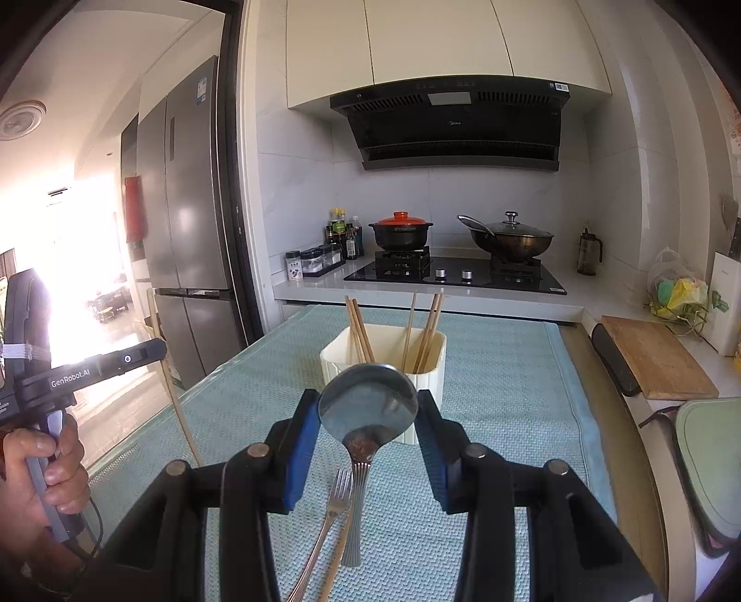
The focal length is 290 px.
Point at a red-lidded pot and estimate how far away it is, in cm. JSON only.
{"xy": [401, 229], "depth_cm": 99.4}
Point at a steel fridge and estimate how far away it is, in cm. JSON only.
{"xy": [184, 208], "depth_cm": 99.1}
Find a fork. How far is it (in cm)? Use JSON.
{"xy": [335, 498], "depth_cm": 29.8}
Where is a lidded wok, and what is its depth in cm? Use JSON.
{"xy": [512, 237], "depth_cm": 79.8}
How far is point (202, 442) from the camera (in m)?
0.385
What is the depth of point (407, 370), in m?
0.435
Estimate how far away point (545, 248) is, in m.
0.824
